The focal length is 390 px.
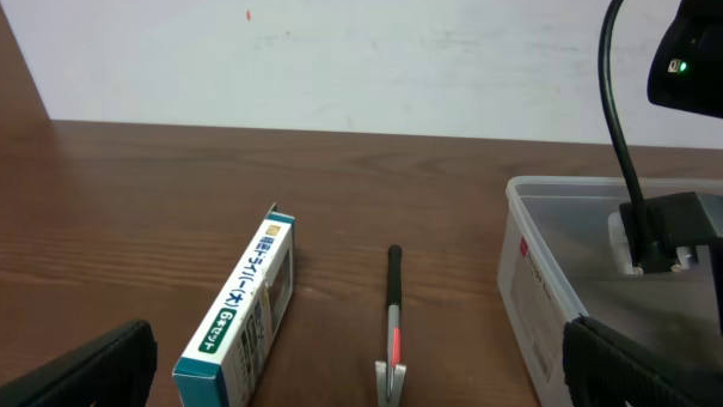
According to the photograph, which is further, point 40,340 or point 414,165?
point 414,165

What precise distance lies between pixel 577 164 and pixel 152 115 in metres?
0.652

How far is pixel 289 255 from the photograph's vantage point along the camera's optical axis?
294 millimetres

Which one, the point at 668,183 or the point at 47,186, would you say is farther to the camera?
the point at 47,186

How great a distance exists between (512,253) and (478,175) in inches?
9.53

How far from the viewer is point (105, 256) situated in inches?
14.56

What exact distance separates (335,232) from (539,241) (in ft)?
0.723

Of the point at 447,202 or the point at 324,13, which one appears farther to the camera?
the point at 324,13

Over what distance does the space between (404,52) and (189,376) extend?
521 millimetres

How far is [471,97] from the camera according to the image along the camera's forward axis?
1.836 ft

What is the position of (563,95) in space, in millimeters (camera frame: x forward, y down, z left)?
(545, -155, -290)

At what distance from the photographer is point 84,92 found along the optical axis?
61.7cm

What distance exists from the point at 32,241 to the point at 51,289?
0.291ft

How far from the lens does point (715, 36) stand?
18.6cm

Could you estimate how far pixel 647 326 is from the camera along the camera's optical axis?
0.299 meters

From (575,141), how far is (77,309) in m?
0.647

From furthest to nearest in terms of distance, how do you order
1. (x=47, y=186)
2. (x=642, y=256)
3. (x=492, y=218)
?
1. (x=47, y=186)
2. (x=492, y=218)
3. (x=642, y=256)

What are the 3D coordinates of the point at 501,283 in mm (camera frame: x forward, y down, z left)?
(323, 67, -118)

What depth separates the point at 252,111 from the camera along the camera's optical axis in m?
0.607

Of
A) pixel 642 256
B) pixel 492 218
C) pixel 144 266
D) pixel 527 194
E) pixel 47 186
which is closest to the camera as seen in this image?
pixel 642 256

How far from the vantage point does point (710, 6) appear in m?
0.187

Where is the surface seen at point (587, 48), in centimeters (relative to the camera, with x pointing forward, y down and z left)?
(50.5, -20.7, -30.3)

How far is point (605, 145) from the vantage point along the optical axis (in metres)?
0.585
